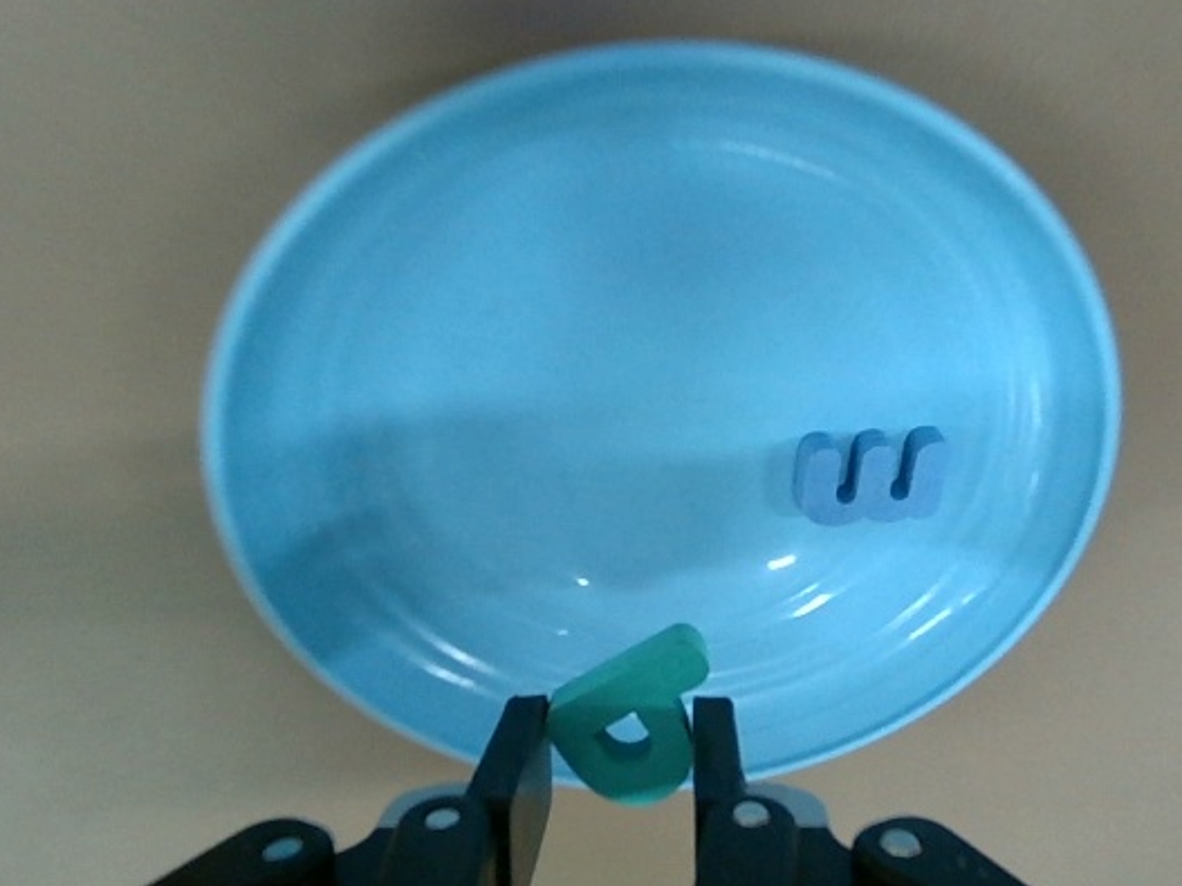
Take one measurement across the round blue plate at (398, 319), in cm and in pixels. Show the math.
Actual span ≈ 19.1 cm
Edge pixels: (207, 378), (1118, 434)
Span in pixels = √((1118 − 207)² + (434 − 378)²) = 913 px
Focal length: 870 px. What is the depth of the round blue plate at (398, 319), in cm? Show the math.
Depth = focal length × actual span / span in pixels = 870 × 19.1 / 913 = 18.2 cm
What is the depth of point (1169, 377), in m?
0.215
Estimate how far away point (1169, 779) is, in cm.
30.5
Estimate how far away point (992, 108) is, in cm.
17.7
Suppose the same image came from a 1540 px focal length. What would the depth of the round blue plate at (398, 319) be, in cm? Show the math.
Depth = focal length × actual span / span in pixels = 1540 × 19.1 / 913 = 32.2 cm
